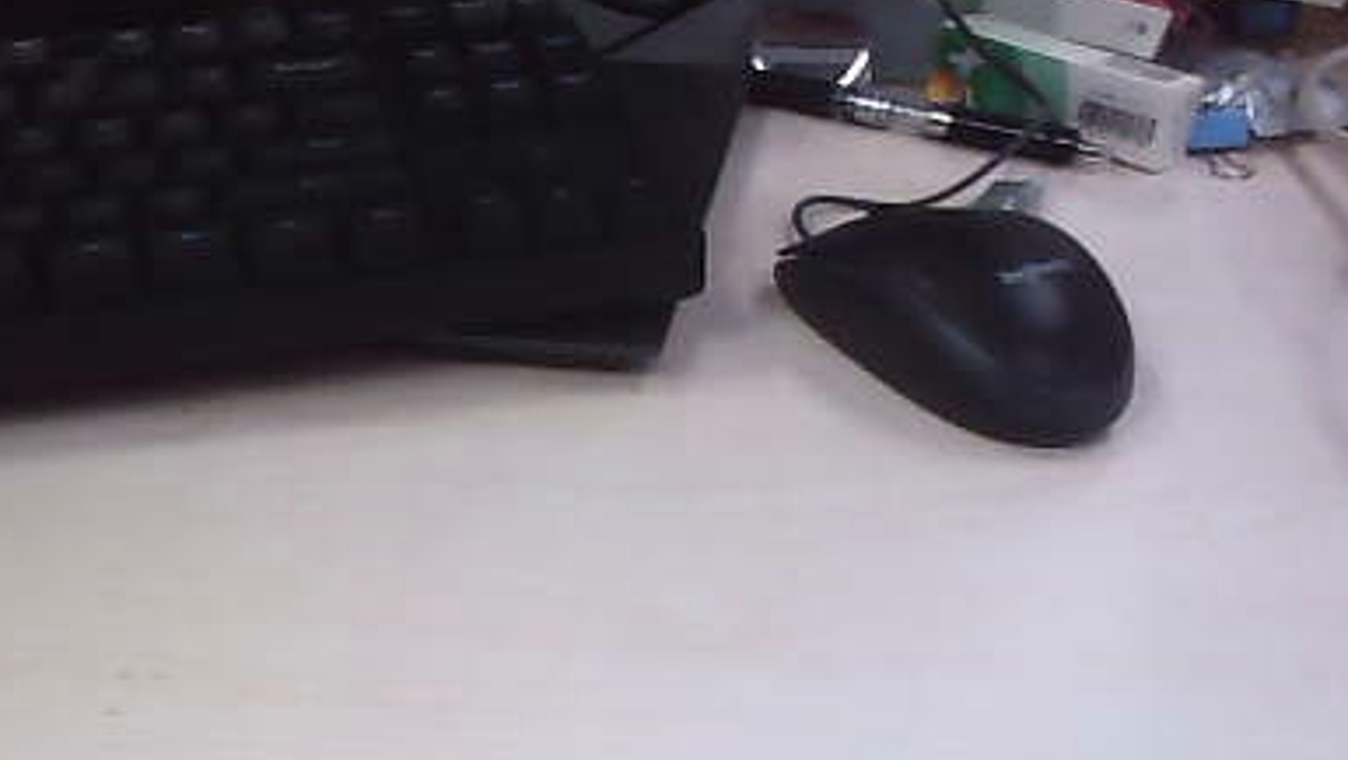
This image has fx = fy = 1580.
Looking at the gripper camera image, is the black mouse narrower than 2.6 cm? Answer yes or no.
No
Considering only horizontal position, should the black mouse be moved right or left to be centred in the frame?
Left
